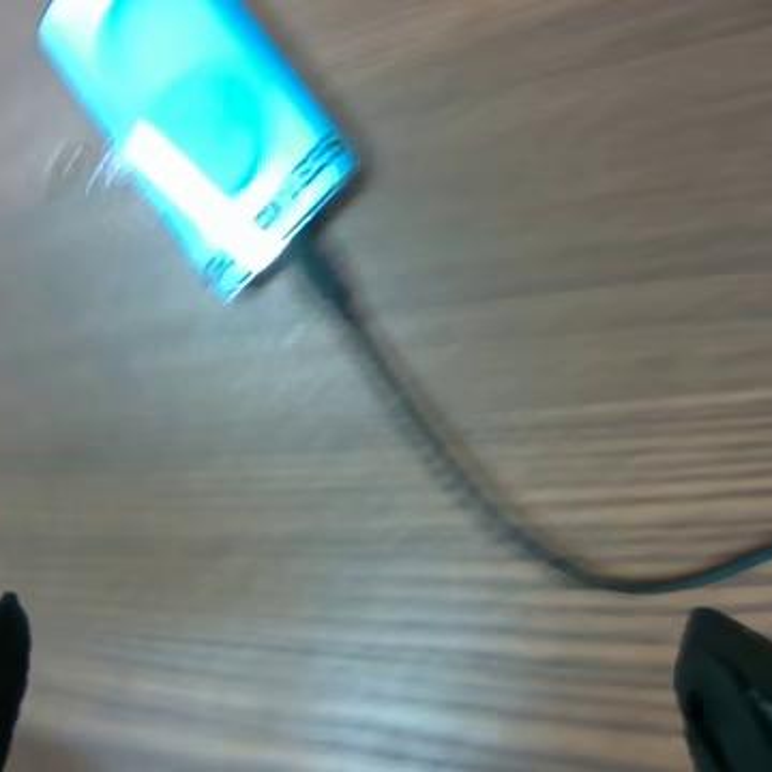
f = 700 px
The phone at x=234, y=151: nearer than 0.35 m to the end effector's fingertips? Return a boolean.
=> True
